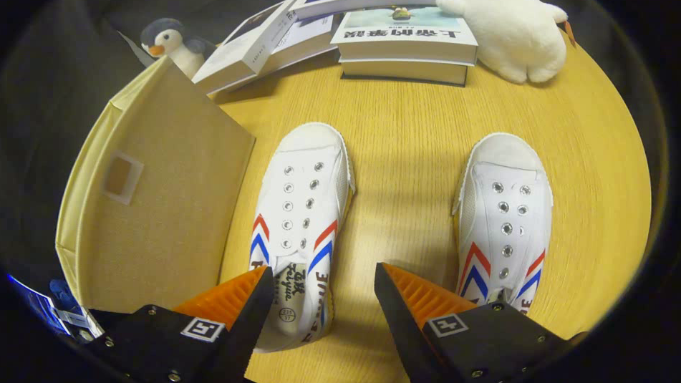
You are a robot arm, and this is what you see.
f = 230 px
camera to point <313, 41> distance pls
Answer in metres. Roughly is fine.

0.26

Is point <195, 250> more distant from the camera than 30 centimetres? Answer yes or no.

No.

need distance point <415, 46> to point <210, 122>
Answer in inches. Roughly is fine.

10

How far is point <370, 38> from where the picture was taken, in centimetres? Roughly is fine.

21

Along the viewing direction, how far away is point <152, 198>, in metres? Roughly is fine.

0.15

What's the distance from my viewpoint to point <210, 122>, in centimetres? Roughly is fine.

22

